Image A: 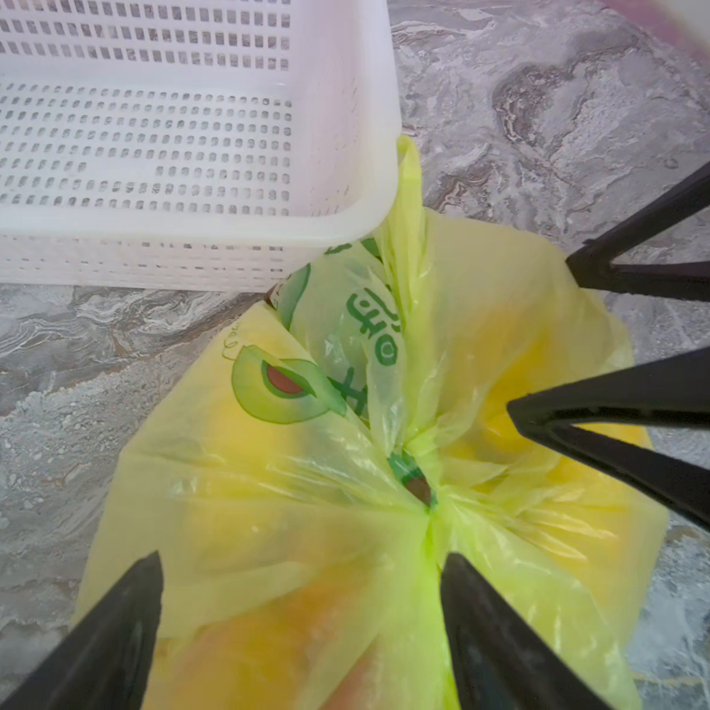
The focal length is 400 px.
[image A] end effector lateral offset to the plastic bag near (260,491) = Left 1.2cm.
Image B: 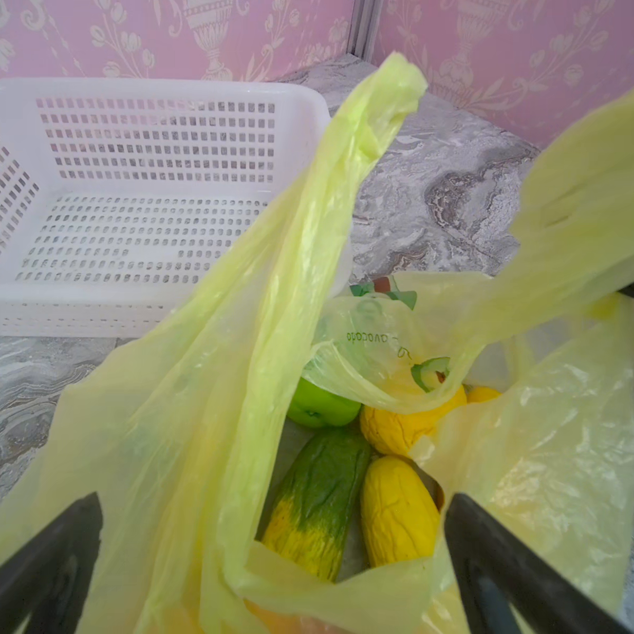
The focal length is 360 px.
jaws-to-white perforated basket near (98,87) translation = Left 17.1cm; up 11.5cm; forward 35.8cm.
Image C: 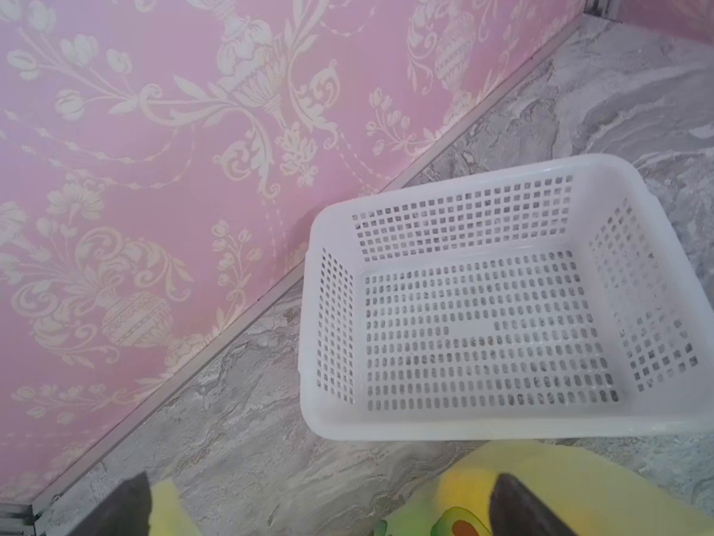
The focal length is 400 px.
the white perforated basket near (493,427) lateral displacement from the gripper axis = Right 14.8cm.
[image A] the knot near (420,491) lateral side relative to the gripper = Right.
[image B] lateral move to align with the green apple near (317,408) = Right 3.2cm.
